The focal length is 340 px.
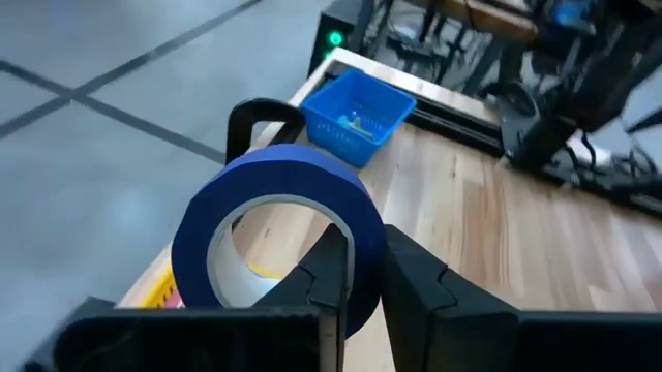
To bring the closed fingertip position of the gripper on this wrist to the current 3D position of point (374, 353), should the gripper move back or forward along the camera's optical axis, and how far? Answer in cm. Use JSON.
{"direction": "forward", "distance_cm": 17.9}

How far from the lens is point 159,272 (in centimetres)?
28.7

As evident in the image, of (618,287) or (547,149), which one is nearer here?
(618,287)

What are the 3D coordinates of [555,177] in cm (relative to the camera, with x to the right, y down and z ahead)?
(35.7, -1.9, 53.3)

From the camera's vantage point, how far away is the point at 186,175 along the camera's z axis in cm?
149.1

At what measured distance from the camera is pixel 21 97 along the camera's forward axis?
156.8 centimetres

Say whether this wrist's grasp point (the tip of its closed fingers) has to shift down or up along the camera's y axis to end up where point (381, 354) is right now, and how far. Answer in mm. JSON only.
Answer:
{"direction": "down", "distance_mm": 125}

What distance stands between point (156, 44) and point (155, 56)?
15.6 cm

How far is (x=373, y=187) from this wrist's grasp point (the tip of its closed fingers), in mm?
327

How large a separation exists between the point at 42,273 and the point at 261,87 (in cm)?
146.3

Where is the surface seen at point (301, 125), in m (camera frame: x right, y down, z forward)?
(-0.043, -0.086, 0.456)

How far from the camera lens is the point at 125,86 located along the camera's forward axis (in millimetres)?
1810

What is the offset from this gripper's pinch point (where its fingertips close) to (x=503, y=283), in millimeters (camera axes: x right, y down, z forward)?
(181, 88, 266)

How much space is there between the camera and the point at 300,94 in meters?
0.521

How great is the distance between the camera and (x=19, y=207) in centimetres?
120.5

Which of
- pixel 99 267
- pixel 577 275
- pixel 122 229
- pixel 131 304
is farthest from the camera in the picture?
pixel 122 229

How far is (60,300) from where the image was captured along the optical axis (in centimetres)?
103.6

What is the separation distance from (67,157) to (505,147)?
5.407ft

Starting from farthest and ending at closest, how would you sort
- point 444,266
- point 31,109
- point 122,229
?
point 31,109, point 122,229, point 444,266

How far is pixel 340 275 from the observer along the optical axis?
73 millimetres

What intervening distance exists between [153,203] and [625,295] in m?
1.447

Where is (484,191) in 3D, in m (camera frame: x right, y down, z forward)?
(0.218, 0.004, 0.482)

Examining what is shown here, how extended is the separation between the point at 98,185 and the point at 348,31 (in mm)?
1444

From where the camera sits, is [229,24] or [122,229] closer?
[122,229]

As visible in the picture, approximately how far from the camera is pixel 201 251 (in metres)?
0.092

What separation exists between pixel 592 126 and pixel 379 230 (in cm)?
53.7

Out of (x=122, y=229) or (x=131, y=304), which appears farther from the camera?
(x=122, y=229)
